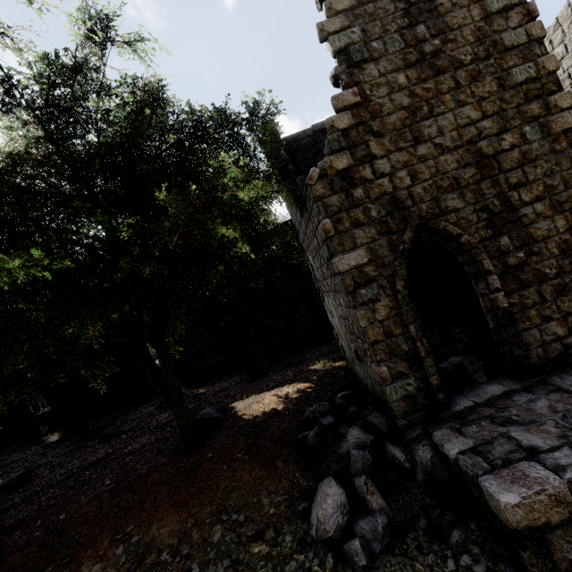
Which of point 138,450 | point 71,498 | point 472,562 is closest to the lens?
point 472,562

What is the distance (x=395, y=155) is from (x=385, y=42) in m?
2.53

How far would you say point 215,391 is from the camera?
49.4 feet

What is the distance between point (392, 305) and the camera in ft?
20.1

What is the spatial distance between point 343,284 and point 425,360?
2.35 metres

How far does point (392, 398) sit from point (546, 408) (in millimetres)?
2595

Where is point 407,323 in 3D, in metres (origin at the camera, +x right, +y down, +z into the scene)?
(2.58, 0.80, 6.04)

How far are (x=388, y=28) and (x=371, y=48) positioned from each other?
0.60 m

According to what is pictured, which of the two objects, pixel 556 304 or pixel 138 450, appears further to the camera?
pixel 138 450

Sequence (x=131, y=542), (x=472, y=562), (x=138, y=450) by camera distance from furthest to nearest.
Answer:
1. (x=138, y=450)
2. (x=131, y=542)
3. (x=472, y=562)

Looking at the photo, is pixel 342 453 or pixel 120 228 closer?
pixel 342 453

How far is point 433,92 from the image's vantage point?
20.6 feet

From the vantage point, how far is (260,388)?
12.7 metres

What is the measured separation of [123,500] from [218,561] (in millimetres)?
3498

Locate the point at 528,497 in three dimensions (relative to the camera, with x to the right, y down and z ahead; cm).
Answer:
(315, 274, 371)

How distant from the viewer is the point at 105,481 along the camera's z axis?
8.36m

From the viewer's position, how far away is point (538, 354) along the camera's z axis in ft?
19.9

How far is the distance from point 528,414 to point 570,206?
449cm

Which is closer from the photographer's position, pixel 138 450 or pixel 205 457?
pixel 205 457

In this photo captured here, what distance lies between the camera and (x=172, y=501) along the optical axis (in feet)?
21.9

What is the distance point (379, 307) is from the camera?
20.1ft

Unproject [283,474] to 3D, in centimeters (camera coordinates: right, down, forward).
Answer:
(-5, 433, 659)

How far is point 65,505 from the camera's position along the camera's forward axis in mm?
7746
